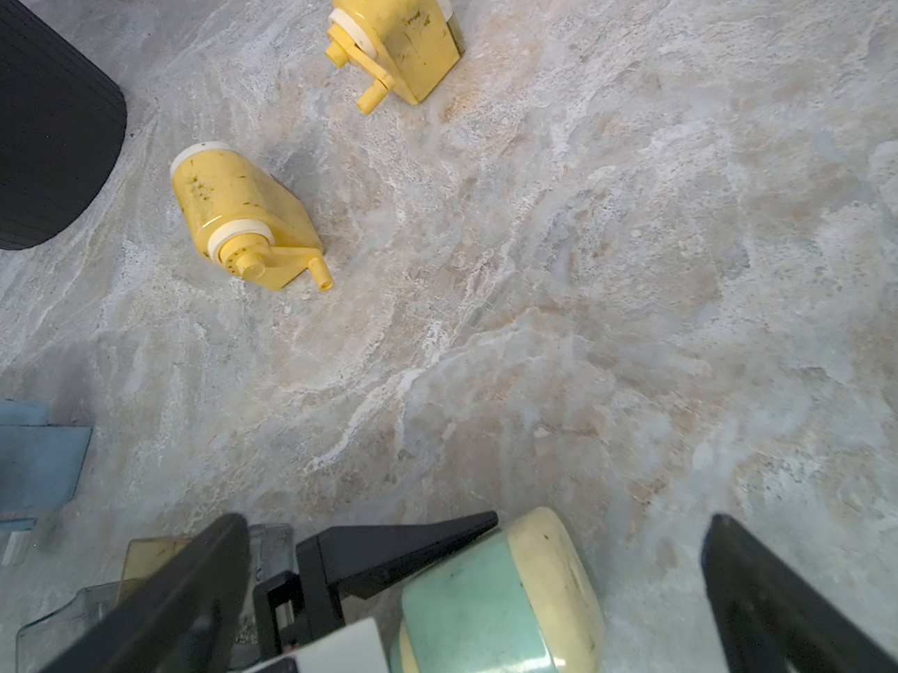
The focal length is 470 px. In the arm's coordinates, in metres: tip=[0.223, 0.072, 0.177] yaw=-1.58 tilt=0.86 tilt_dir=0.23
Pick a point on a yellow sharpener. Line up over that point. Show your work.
Yellow sharpener: pixel (250, 224)
Spot straight below the gripper: (570, 494)
Offset right in the image ≈ -0.167 m
Offset up in the image ≈ 0.132 m
Image right, in the arm's axes = (cos(yaw), sin(yaw)) = (cos(-1.58), sin(-1.58)) = (-0.009, -1.000)
Image up, in the arm's axes = (-sin(yaw), cos(yaw)) = (1.000, -0.009)
Move = offset right · image right + offset up · image up = -0.167 · (-0.009, -1.000) + 0.132 · (1.000, -0.009) = (0.134, 0.166) m
Target = tip + move = (0.223, 0.072) + (0.134, 0.166) = (0.357, 0.238) m
Distance to move = √(0.134² + 0.166²) = 0.213 m
Lined up already (within 0.02 m)? 0.213 ≥ 0.02, so no
